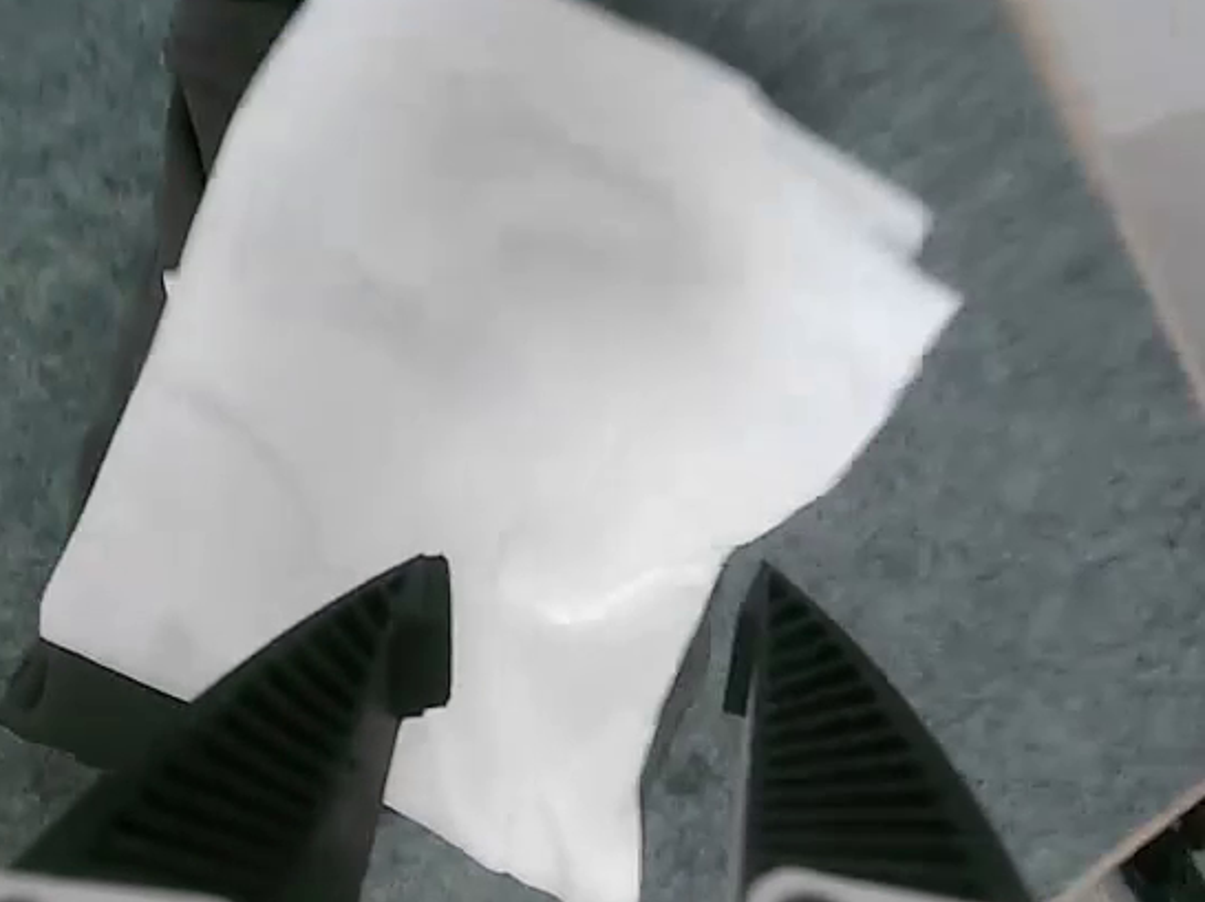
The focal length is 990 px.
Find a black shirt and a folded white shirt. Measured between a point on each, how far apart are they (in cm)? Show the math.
Black shirt: at (215, 49), depth ≈ 19.9 cm
Folded white shirt: at (502, 336), depth ≈ 20.2 cm
Difference in the image plane ≈ 8.1 cm
Depth difference = 20.2 − 19.9 = 0.3 cm
Straight-line distance = √(difference in the image plane² + depth difference²) = √(8.1² + 0.3²) = 8.1 cm
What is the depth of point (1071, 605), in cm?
29.1
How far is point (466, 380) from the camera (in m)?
0.201
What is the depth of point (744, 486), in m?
0.209
